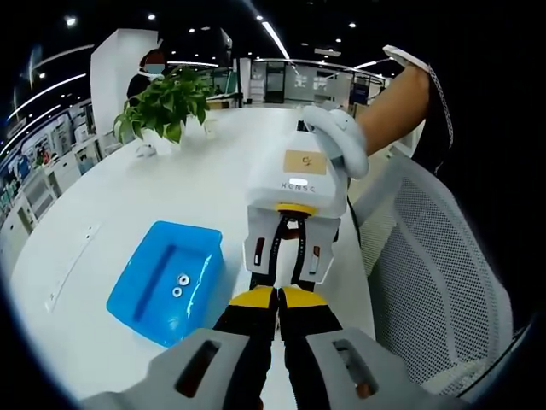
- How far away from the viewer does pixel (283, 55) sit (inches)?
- Approx. 182.1 in
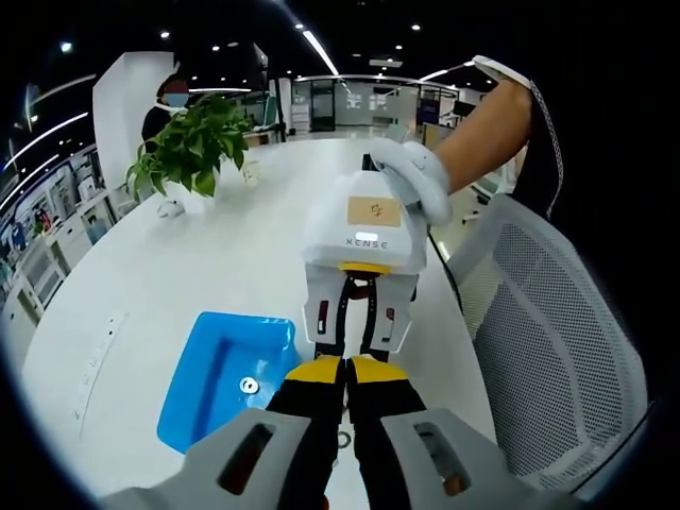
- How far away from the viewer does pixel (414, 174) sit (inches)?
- Approx. 4.1 in
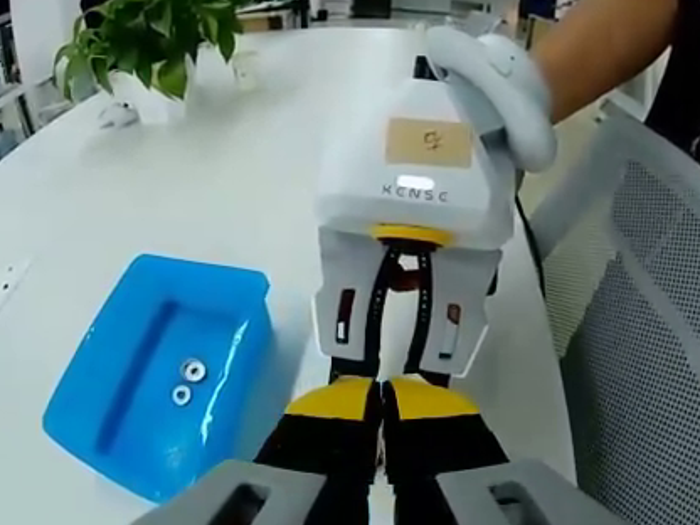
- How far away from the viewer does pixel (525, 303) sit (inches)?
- Approx. 10.9 in
